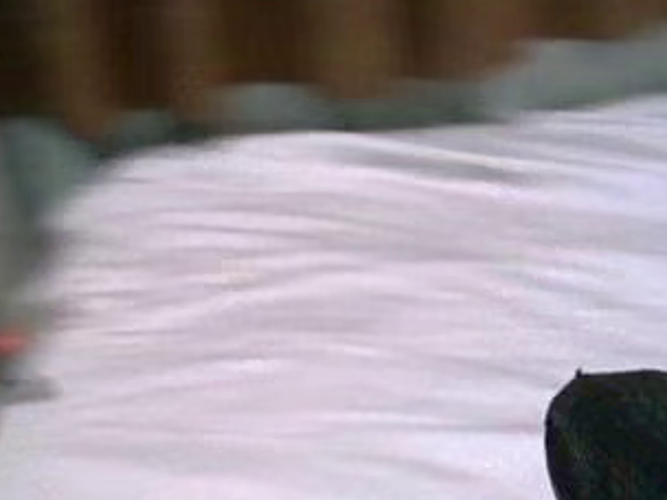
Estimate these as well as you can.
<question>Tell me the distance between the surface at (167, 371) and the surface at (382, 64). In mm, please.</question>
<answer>479 mm</answer>
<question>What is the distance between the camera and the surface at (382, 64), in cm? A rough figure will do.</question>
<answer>99 cm</answer>
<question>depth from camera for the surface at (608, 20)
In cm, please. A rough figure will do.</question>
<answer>106 cm</answer>
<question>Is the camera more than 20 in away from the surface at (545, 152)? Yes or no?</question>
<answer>Yes</answer>
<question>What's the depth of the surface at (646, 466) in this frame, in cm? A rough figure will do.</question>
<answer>8 cm</answer>
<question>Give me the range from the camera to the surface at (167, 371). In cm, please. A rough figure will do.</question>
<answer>65 cm</answer>
